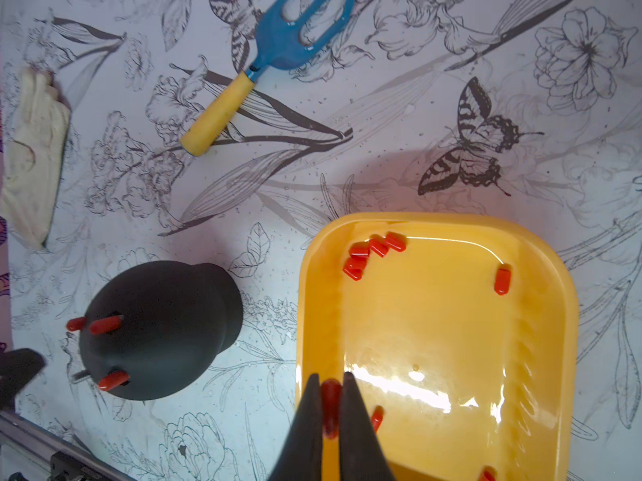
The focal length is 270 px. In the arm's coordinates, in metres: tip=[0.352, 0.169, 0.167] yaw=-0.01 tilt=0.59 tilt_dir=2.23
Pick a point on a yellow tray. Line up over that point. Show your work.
Yellow tray: pixel (423, 316)
Going straight down, the gripper lands at: (398, 296)
Gap right in the picture ≈ 0.021 m
Gap up in the picture ≈ -0.014 m
Picture right, in the arm's axes = (cos(yaw), sin(yaw)) = (cos(-0.01), sin(-0.01)) = (1.000, -0.010)
Picture up, in the arm's axes = (-sin(yaw), cos(yaw)) = (0.010, 1.000)
Move = gap right × picture right + gap up × picture up = 0.021 × (1.000, -0.010) + (-0.014) × (0.010, 1.000) = (0.021, -0.014) m
New position = tip + move = (0.352, 0.169) + (0.021, -0.014) = (0.373, 0.155) m
Distance to move = √(0.021² + (-0.014)²) = 0.025 m
Lined up before the move (within 0.02 m)? 0.025 ≥ 0.02, so no
